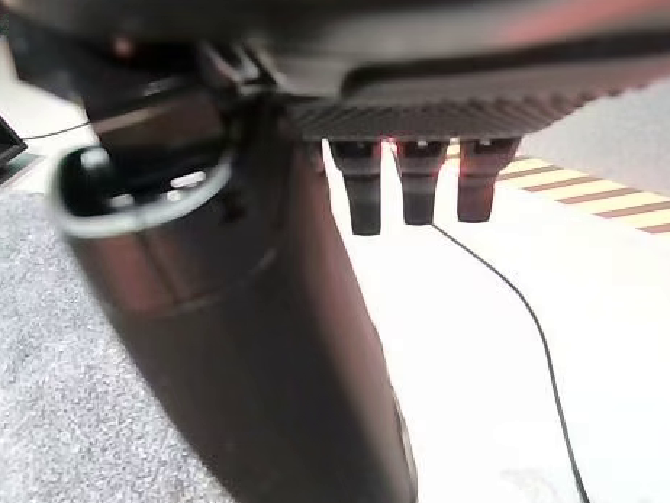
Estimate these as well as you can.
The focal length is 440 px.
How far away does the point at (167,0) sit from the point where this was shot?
45 millimeters

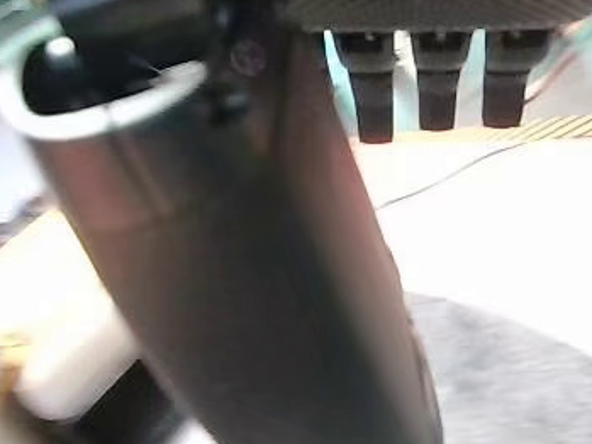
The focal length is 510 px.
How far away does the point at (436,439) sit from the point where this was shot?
111 millimeters

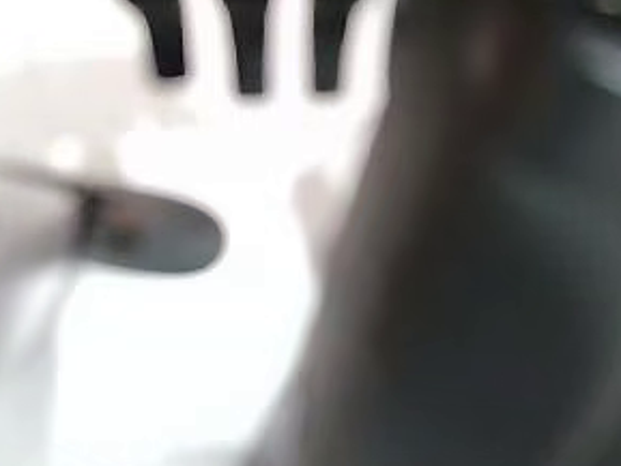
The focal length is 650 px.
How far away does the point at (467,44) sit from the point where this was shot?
60 millimeters

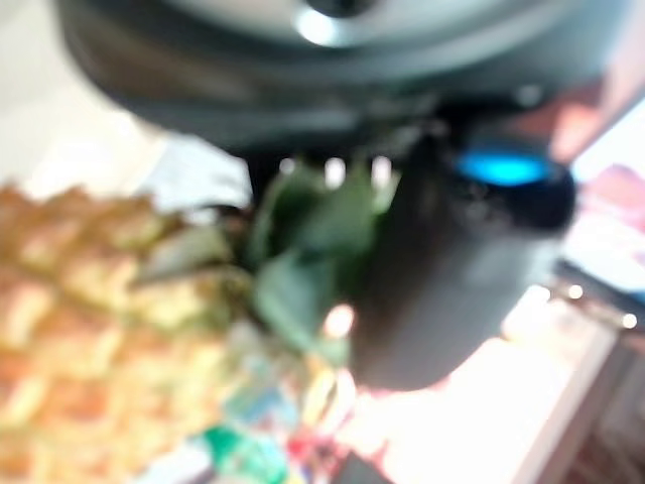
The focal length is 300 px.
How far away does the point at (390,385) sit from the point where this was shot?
86 millimeters

